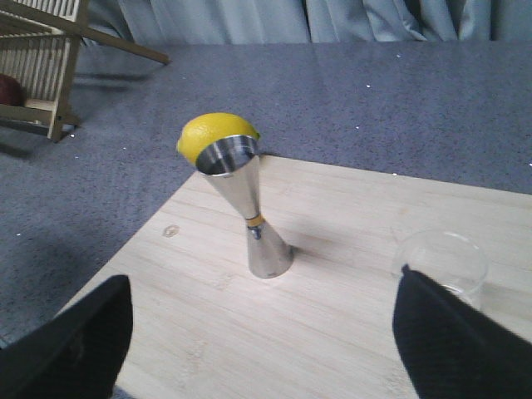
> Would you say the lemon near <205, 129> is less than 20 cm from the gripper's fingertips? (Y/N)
N
